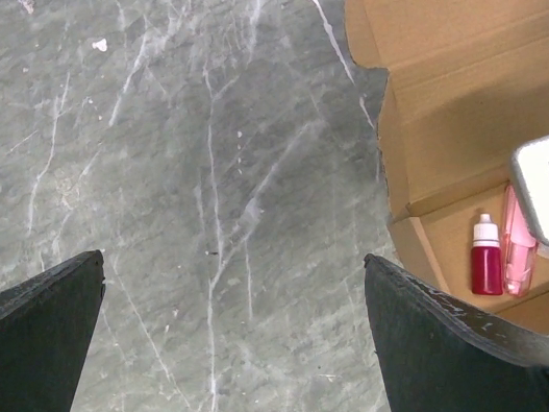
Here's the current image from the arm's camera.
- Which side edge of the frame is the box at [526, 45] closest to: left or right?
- Right
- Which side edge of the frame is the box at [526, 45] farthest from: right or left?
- Left
